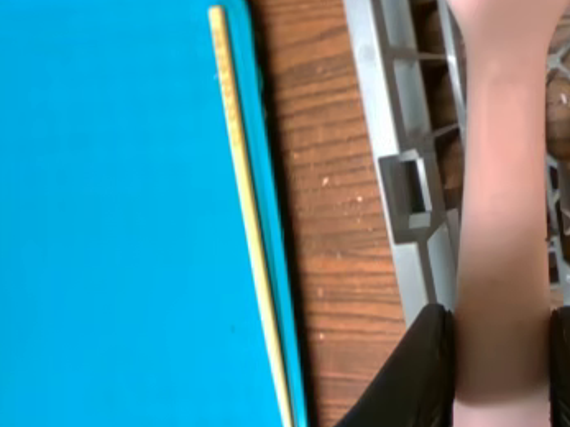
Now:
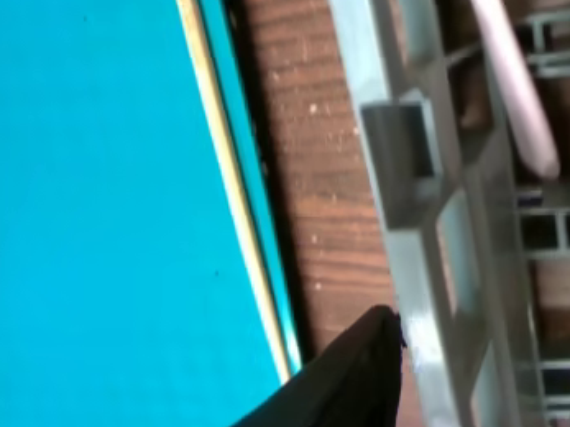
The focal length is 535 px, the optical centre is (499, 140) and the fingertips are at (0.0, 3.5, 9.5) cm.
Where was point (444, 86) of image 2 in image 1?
[432, 151]
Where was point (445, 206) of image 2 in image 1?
[433, 234]
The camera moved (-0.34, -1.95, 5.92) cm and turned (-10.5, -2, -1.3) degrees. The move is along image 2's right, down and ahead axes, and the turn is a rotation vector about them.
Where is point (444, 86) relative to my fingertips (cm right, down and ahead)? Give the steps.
Same point in image 1: (432, 151)
Lens distortion: small
Corrected for the turn = (432, 151) rotated by (10.5, 2, 1.3) degrees = (451, 51)
Parallax in y = 51 - 86 = -35 px
Pixels from centre = 51 - 140 = -89 px
Depth = (focal length · move down - pixels from centre · move ahead) / parallax = (535 · (-1.95) - (-89) · 5.92) / (-35) = (-1043.25 - (-526.88)) / (-35) = -516.37 / (-35) = 14.8 cm
Right of the camera = (x - centre x) · depth / focal length = (444 - 499) · 14.8 / 535 = -1.5 cm
Down from the camera = (y - centre y) · depth / focal length = (86 - 140) · 14.8 / 535 = -1.5 cm
From the fingertips = (right, down, depth) - fingertips = (-1.5, -1.5, 14.8) - (0.0, 3.5, 9.5) = (-1.5, -5.0, 5.3) cm
If I closed now, would that point be between the fingertips? no
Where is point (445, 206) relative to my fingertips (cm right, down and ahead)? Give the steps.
Same point in image 1: (433, 234)
Lens distortion: small
Corrected for the turn = (433, 234) rotated by (10.5, 2, 1.3) degrees = (452, 134)
Parallax in y = 134 - 206 = -72 px
Pixels from centre = 134 - 140 = -6 px
Depth = (focal length · move down - pixels from centre · move ahead) / parallax = (535 · (-1.95) - (-6) · 5.92) / (-72) = (-1043.25 - (-35.52)) / (-72) = -1007.73 / (-72) = 14.0 cm
Right of the camera = (x - centre x) · depth / focal length = (445 - 499) · 14.0 / 535 = -1.4 cm
Down from the camera = (y - centre y) · depth / focal length = (206 - 140) · 14.0 / 535 = 1.7 cm
From the fingertips = (right, down, depth) - fingertips = (-1.4, 1.7, 14.0) - (0.0, 3.5, 9.5) = (-1.4, -1.8, 4.5) cm
If I closed now, would that point be between the fingertips? no
